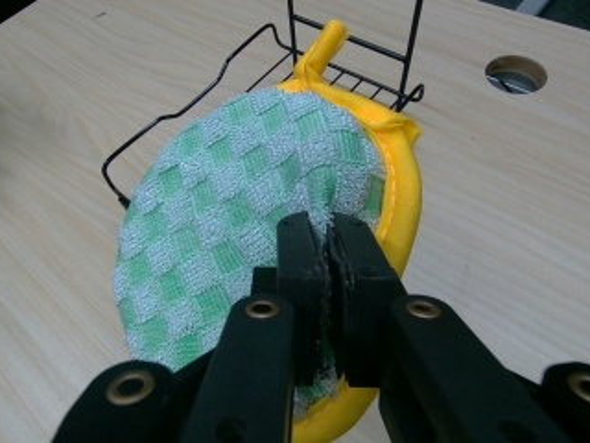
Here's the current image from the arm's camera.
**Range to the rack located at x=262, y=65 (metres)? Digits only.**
0.397

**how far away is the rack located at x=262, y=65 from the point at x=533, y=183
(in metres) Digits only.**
0.263

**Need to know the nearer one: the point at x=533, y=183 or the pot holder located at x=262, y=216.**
pot holder located at x=262, y=216

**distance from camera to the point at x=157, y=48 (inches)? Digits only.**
17.0

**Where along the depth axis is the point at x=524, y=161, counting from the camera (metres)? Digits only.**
0.308

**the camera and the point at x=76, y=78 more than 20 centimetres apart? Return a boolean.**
true

